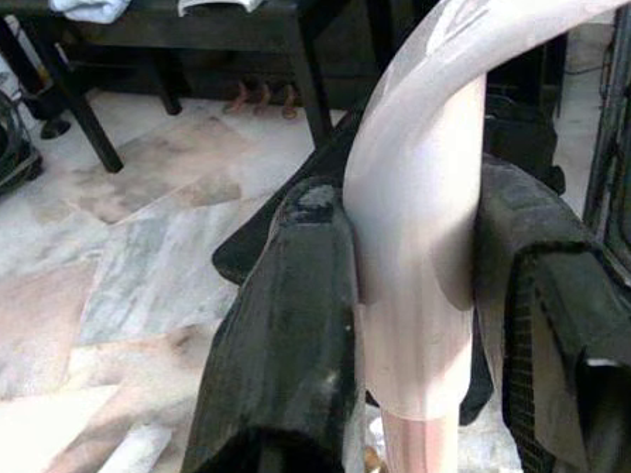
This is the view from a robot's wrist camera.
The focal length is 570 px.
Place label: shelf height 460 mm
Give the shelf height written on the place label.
460 mm
How far off is the pale curved dustpan handle at [418, 191] from whoever took this picture? Roughly is fine.
0.08 metres
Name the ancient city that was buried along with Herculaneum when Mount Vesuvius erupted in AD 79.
Pompeii
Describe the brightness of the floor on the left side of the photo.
Very bright, partly washed out
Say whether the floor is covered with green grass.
No, it isn't
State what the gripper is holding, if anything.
The gripper is holding a pale, smooth, curved object that looks like a handle or tube.
